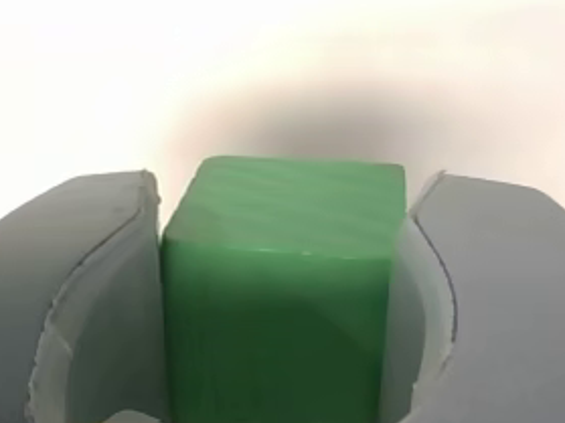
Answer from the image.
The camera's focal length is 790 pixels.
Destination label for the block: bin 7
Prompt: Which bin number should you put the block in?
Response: Bin 7

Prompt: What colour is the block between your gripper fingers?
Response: The block is green.

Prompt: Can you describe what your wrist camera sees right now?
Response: A block sits between the two fingers of my gripper, one on each side of it. Behind it is a plain, pale surface with a soft shadow.

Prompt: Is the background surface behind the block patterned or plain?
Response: Plain, with a soft shadow

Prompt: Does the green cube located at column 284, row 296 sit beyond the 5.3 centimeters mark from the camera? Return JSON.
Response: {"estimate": true}

